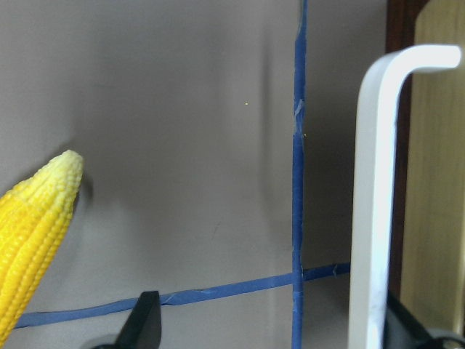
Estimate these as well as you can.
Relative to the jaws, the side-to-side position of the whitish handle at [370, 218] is 4.0 cm right.
